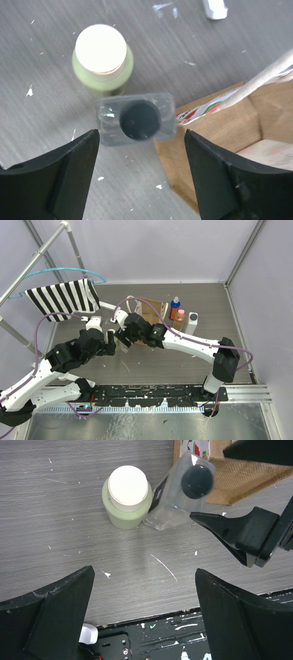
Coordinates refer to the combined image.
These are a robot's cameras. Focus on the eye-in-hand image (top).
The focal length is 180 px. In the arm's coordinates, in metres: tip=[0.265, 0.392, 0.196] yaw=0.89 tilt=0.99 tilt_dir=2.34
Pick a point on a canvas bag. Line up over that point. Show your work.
Canvas bag: pixel (220, 133)
Where the gripper would land: (141, 133)
Offset right in the picture ≈ 0.186 m
Offset up in the picture ≈ -0.002 m
Picture right, in the arm's axes = (cos(yaw), sin(yaw)) = (cos(0.89), sin(0.89)) = (0.629, 0.777)
Picture up, in the arm's axes = (-sin(yaw), cos(yaw)) = (-0.777, 0.629)
Move = offset right × picture right + offset up × picture up = 0.186 × (0.629, 0.777) + (-0.002) × (-0.777, 0.629) = (0.119, 0.143) m
New position = tip + move = (0.265, 0.392) + (0.119, 0.143) = (0.384, 0.535) m
Distance to move = √(0.119² + 0.143²) = 0.186 m
Lined up before moving (within 0.02 m)? 0.186 ≥ 0.02, so no
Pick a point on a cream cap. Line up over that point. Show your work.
Cream cap: pixel (102, 55)
Where the gripper would land: (141, 133)
Offset right in the picture ≈ -0.034 m
Offset up in the picture ≈ 0.073 m
Picture right, in the arm's axes = (cos(yaw), sin(yaw)) = (cos(0.89), sin(0.89)) = (0.629, 0.777)
Picture up, in the arm's axes = (-sin(yaw), cos(yaw)) = (-0.777, 0.629)
Move = offset right × picture right + offset up × picture up = -0.034 × (0.629, 0.777) + 0.073 × (-0.777, 0.629) = (-0.078, 0.019) m
New position = tip + move = (0.265, 0.392) + (-0.078, 0.019) = (0.187, 0.411) m
Distance to move = √((-0.078)² + 0.019²) = 0.080 m
Lined up before moving (within 0.02 m)? 0.080 ≥ 0.02, so no
